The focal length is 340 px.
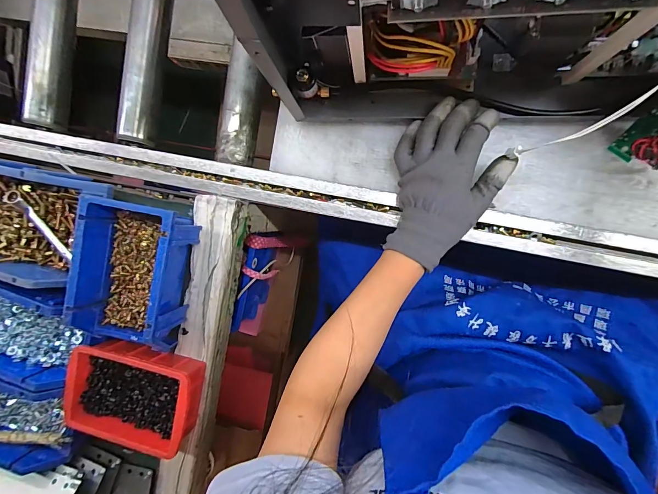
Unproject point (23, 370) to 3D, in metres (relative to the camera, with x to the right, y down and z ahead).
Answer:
(-0.361, 0.146, 0.400)

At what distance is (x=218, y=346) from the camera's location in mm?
422

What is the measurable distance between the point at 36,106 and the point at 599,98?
71.2cm

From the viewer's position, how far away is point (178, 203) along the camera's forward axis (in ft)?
1.361

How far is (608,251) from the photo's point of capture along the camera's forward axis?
14.83 inches

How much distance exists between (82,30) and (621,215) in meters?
0.911

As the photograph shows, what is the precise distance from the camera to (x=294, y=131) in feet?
1.346

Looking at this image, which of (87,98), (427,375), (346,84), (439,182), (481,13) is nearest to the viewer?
(481,13)

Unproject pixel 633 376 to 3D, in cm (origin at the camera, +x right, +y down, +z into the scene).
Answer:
(36.6, 15.5, 41.0)

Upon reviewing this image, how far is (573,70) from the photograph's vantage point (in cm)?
34.1

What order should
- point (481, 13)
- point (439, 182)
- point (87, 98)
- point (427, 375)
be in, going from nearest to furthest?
point (481, 13)
point (439, 182)
point (427, 375)
point (87, 98)

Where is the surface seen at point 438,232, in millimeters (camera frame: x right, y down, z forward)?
(111, -14, 344)

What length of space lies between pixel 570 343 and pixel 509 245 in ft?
0.585

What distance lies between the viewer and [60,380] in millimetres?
393

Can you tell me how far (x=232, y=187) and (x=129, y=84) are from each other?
0.668 ft

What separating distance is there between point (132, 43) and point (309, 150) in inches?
11.20

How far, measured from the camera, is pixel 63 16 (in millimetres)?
477

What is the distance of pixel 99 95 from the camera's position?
2.325ft

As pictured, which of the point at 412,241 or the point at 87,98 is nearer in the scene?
the point at 412,241

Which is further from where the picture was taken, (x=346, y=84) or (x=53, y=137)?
(x=53, y=137)

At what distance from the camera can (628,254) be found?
374mm

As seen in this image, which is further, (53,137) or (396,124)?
(53,137)

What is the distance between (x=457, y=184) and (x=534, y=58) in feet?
0.481
